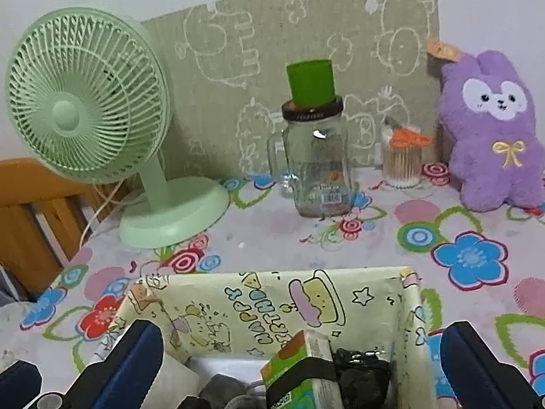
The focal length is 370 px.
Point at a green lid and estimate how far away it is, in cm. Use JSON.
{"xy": [311, 79], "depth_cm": 38.6}
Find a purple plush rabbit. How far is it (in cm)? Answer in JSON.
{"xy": [487, 109], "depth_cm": 40.2}
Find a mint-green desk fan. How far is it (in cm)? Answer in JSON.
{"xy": [90, 104], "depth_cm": 31.9}
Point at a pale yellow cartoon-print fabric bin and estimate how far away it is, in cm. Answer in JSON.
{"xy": [369, 309], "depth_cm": 23.9}
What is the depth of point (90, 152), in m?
0.36
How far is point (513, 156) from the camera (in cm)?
39.1
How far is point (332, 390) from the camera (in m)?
0.20
